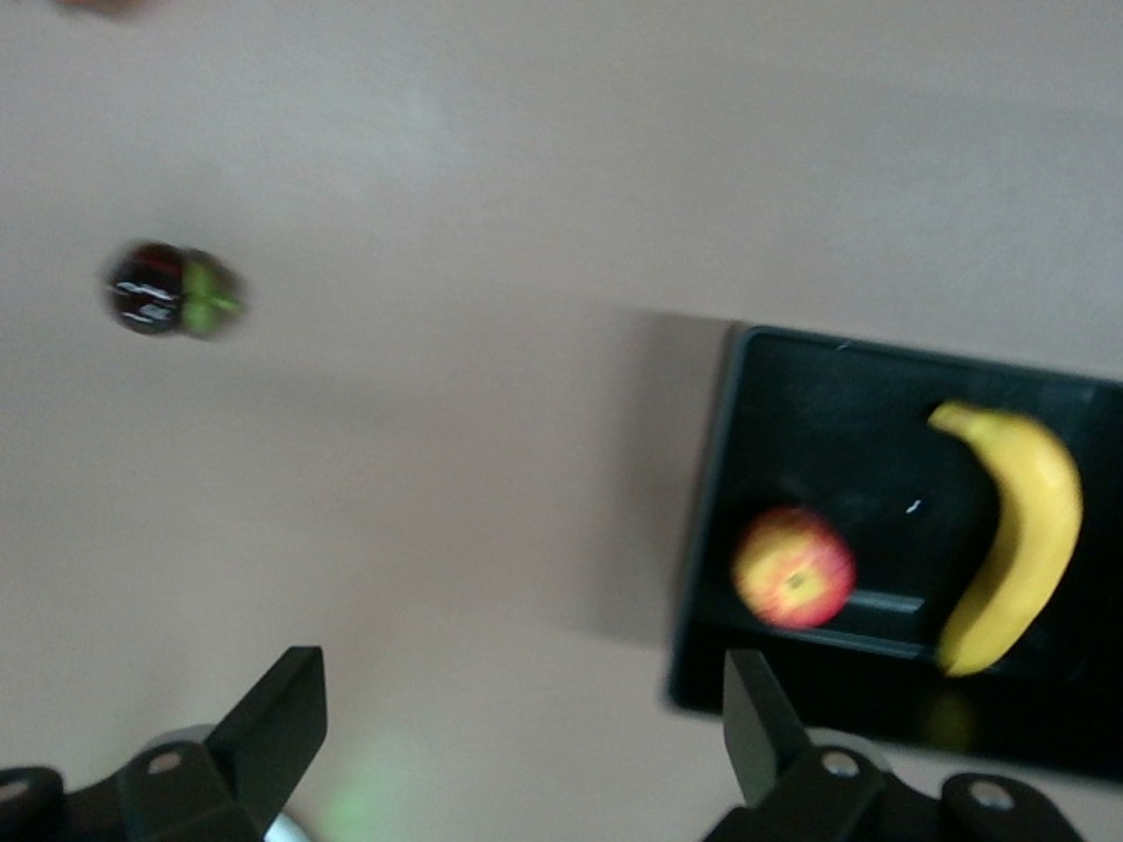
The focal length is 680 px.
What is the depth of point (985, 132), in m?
0.405
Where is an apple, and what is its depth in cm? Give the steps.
Pixel: (793, 565)
Edges: (749, 527), (836, 613)
Size in pixels = √((836 - 749)² + (613 - 527)²) = 122 px
True size ≈ 7.5 cm
Depth = focal length · true size / size in pixels = 680 · 7.5 / 122 = 41.8 cm
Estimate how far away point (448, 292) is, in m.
0.462
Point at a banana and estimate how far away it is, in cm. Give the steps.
Pixel: (1030, 465)
Edges: (1003, 412), (1012, 646)
Size in pixels = √((1012 - 1003)² + (646 - 412)²) = 234 px
True size ≈ 15.8 cm
Depth = focal length · true size / size in pixels = 680 · 15.8 / 234 = 45.9 cm
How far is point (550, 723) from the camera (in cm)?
54.8
